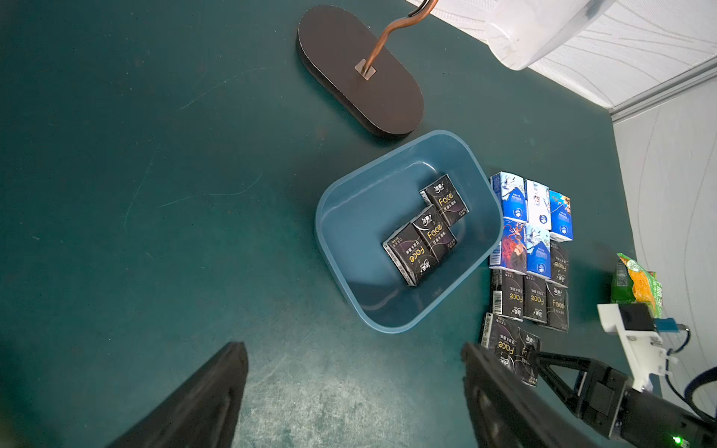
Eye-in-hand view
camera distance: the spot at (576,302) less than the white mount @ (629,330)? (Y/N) N.
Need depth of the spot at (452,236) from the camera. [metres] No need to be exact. ~0.36 m.
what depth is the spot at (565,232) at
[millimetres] ~432 mm.
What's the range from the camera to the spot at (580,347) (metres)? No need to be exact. ~0.42 m.
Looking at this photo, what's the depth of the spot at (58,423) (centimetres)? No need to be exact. ~21 cm.
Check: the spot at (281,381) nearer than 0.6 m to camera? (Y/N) Y.
